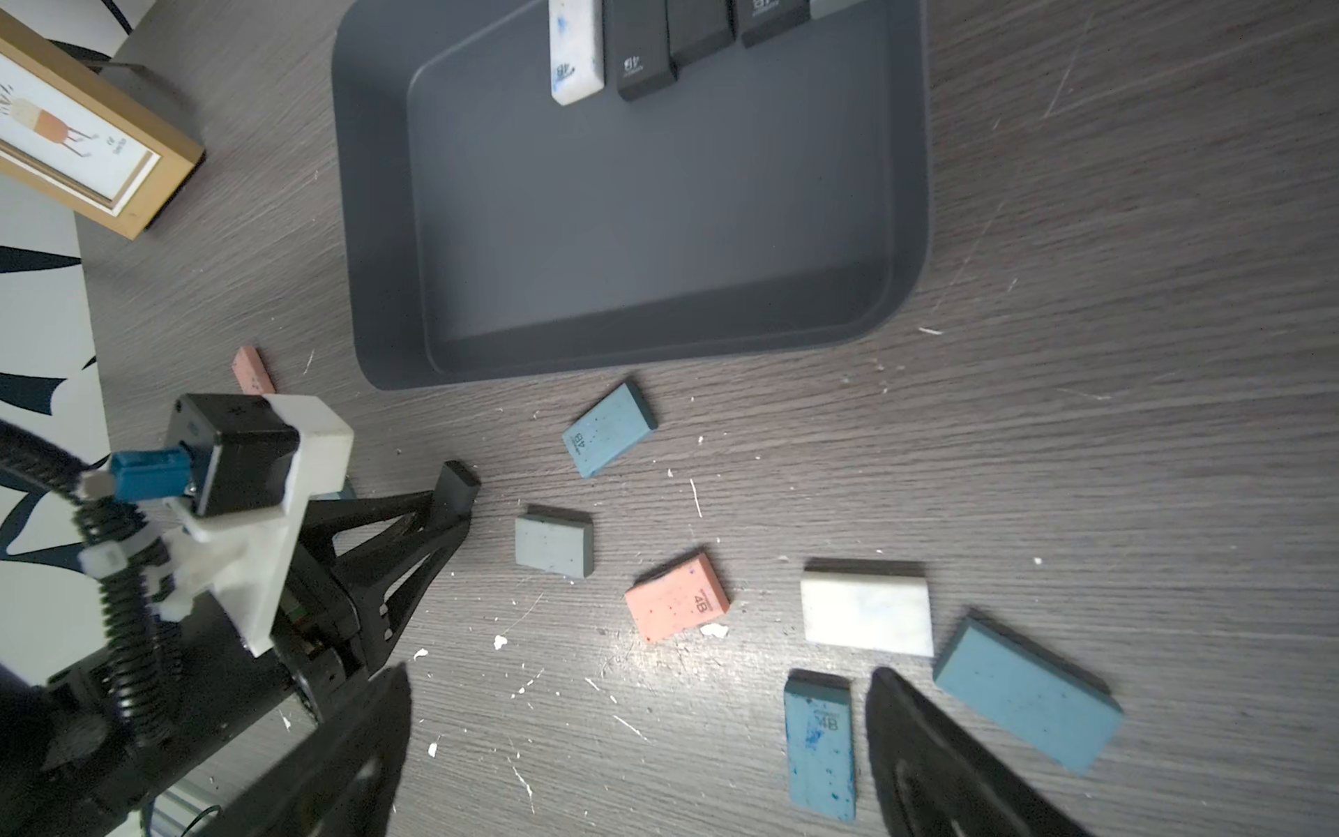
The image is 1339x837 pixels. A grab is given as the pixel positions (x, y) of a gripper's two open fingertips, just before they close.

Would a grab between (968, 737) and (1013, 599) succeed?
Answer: Yes

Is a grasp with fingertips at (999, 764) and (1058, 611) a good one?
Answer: Yes

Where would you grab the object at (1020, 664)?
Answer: [[984, 742], [1057, 626]]

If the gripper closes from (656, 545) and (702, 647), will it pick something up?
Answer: Yes

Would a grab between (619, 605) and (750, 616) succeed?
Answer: Yes

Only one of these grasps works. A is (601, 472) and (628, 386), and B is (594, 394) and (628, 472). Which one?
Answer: B

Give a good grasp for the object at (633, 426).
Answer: [[590, 389], [638, 475]]

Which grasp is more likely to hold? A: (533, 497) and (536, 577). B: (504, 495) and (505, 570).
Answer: A

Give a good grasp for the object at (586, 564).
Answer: [[557, 496], [559, 588]]

